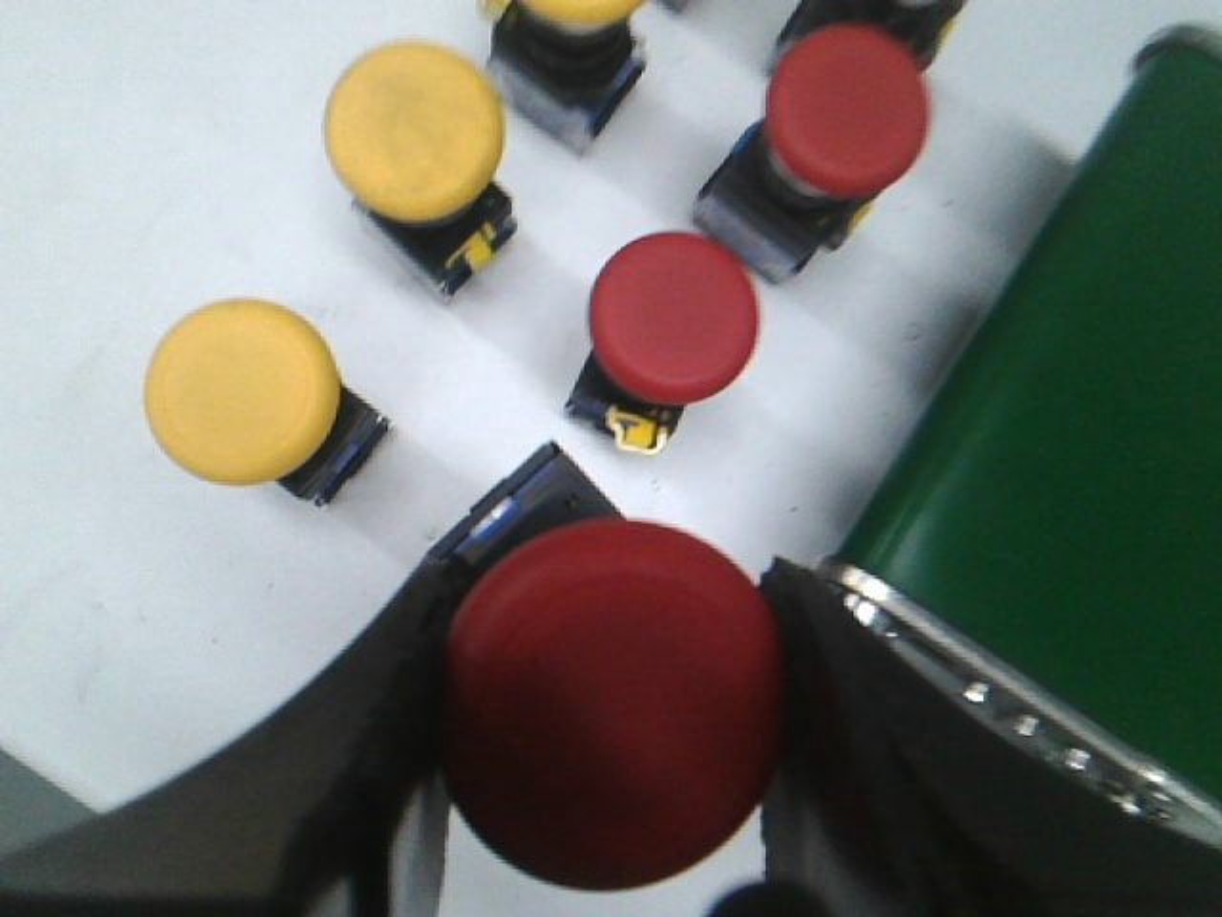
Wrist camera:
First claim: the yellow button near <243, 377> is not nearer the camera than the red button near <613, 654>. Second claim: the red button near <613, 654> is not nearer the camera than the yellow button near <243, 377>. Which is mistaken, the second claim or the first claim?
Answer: The second claim
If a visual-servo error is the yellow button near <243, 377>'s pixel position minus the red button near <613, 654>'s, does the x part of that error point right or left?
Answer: Left
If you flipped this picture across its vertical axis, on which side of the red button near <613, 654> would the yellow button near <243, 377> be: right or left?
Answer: Right
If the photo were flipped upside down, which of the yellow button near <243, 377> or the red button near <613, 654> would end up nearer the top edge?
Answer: The red button
